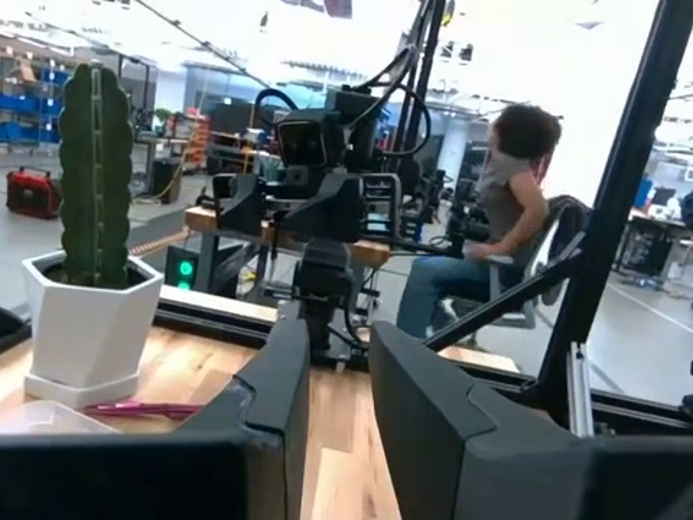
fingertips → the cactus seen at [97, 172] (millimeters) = 446
